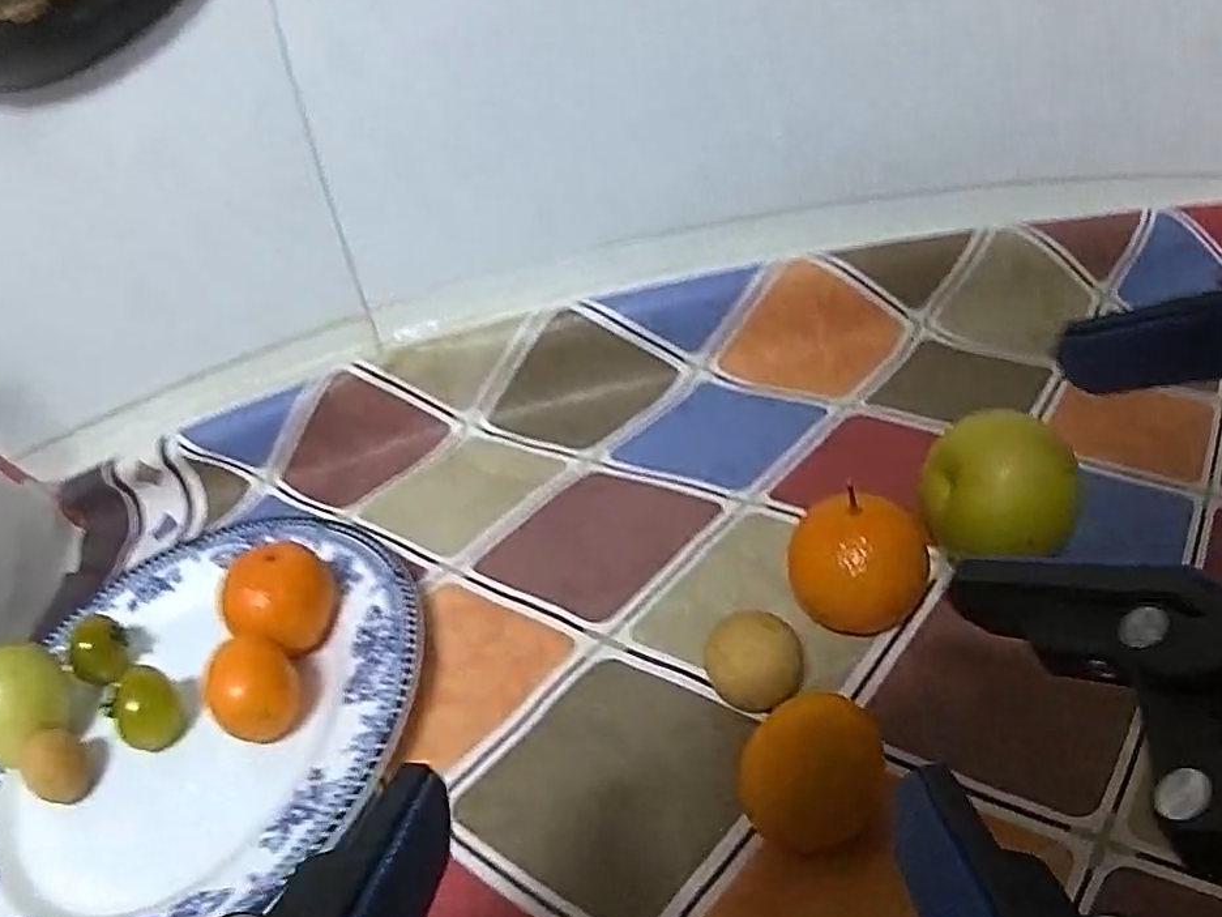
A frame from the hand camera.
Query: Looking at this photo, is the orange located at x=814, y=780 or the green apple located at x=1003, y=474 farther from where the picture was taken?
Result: green apple
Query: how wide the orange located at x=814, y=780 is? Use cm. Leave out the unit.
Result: 3.3
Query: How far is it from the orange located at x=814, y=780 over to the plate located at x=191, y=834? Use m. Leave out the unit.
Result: 0.184
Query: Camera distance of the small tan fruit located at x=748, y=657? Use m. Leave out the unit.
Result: 0.204
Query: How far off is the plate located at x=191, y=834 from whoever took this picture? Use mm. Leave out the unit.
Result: 204
